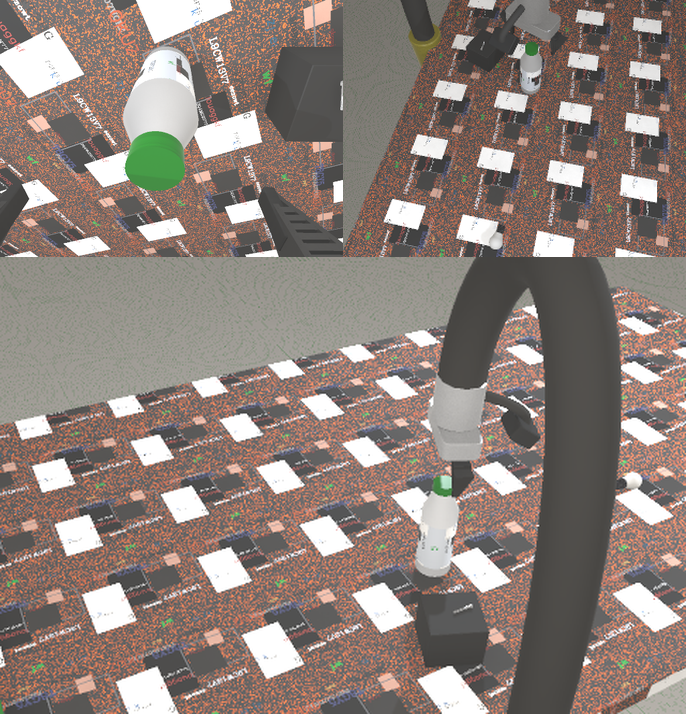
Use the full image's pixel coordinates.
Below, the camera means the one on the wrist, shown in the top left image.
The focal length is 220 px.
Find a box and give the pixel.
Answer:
(307, 94)

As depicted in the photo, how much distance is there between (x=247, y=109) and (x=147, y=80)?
156 mm

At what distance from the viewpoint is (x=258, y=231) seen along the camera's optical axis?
1.299 ft

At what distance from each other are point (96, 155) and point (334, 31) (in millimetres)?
308

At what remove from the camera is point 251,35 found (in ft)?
0.70

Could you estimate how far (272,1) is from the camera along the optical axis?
196mm

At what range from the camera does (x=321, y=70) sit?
16.9 cm

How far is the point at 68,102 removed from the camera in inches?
10.13

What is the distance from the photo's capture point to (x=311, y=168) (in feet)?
1.01

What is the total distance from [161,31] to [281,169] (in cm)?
24.8

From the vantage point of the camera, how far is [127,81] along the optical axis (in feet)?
0.79

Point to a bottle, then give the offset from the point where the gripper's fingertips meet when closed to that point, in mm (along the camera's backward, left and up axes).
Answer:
[160,121], offset (-24, -6, 32)

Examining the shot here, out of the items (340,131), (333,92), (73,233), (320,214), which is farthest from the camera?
(73,233)

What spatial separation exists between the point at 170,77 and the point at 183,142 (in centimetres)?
5.0

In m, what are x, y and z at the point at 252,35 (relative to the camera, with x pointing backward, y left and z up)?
(-0.213, -0.079, 0.091)

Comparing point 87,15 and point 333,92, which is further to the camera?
point 87,15

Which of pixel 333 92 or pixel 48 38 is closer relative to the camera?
pixel 333 92

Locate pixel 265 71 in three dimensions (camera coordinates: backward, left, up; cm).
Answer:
(-23.2, -10.1, 6.1)

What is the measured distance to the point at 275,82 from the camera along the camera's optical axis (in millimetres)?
230
